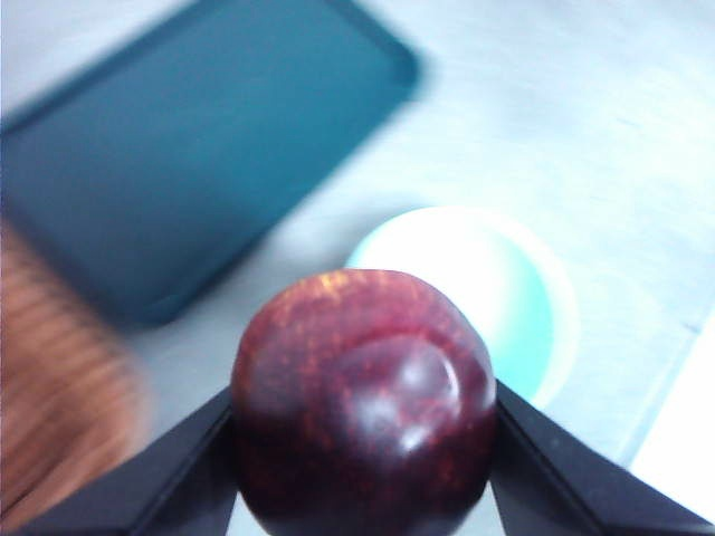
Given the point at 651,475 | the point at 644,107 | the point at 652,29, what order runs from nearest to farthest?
1. the point at 651,475
2. the point at 644,107
3. the point at 652,29

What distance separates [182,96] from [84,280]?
135 mm

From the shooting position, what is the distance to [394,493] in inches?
3.19

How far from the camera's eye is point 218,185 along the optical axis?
1.048 ft

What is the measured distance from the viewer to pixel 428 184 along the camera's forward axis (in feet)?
1.143

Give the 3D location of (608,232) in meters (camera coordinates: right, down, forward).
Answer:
(0.171, -0.025, 0.360)

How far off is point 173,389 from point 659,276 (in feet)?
1.070

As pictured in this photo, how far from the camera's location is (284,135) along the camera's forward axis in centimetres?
33.8

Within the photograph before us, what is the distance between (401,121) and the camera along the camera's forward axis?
0.360 metres

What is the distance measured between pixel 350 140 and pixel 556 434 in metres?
0.284

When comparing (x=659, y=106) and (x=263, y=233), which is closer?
(x=263, y=233)

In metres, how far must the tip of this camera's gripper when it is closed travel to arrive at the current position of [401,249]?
0.209

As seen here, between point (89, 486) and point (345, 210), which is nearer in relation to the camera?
point (89, 486)

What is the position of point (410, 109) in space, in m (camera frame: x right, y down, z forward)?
(0.032, -0.114, 0.364)

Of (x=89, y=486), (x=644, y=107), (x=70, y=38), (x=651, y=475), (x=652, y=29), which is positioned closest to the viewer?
(x=89, y=486)

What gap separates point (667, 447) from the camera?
12.55 inches

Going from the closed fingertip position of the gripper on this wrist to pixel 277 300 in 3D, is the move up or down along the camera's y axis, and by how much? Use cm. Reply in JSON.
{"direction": "up", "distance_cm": 2.3}

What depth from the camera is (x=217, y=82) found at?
0.343 m

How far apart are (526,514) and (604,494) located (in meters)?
0.022

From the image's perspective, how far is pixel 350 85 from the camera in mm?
358

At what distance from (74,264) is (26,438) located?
0.095 m

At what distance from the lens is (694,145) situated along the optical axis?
398 millimetres

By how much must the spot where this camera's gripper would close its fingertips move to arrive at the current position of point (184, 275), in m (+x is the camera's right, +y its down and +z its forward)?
(-0.107, -0.026, 0.175)

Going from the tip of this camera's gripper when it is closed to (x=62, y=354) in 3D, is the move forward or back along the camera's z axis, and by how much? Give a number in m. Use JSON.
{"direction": "forward", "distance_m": 0.106}

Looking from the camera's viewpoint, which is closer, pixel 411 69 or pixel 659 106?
pixel 411 69

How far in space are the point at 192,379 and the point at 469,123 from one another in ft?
0.836

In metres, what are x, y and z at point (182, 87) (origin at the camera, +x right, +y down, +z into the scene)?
(-0.121, -0.120, 0.337)
